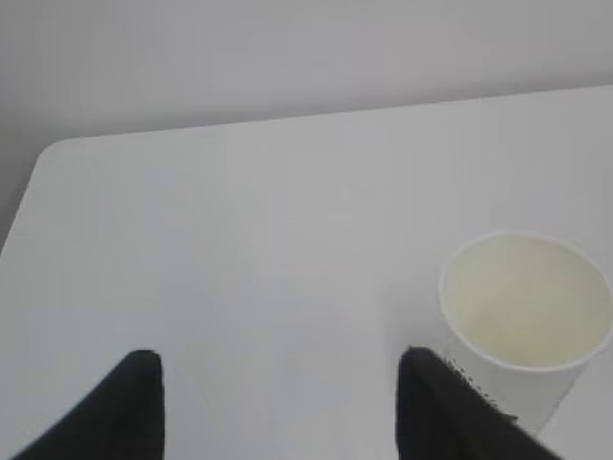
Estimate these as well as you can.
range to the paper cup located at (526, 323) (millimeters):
405
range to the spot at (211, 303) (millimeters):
486
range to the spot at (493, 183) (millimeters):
556
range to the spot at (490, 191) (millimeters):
549
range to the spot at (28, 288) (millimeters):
511
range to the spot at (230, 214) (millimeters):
553
